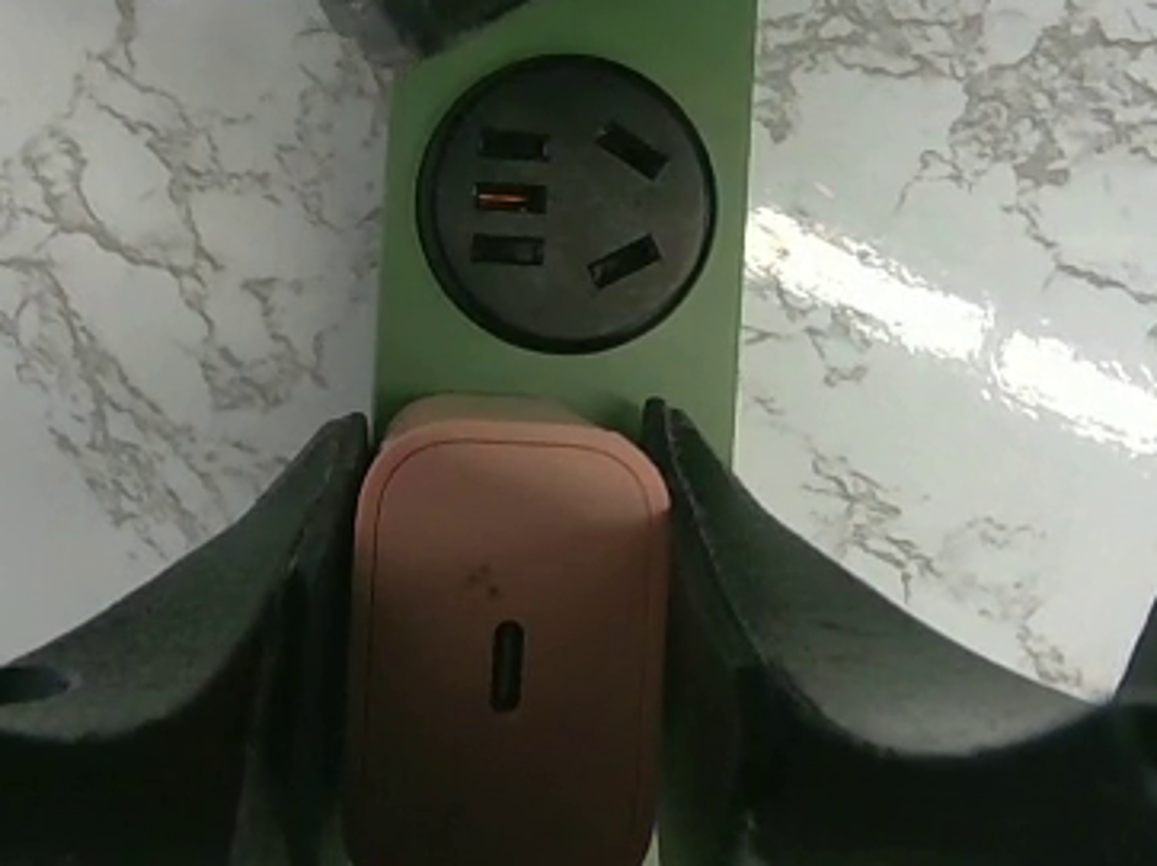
1. How long would a straight line from the outlet at (x=564, y=196) to the green socket strip at (x=679, y=27) be (centimetres)?
roughly 2.6 cm
2. I'd like to know the width of the outlet at (x=564, y=196). (Unit: centimetres)
I'd say 3.6 cm.
3. depth from camera for the outlet at (x=564, y=196)
(Unit: centimetres)
I'd estimate 15.3 cm.
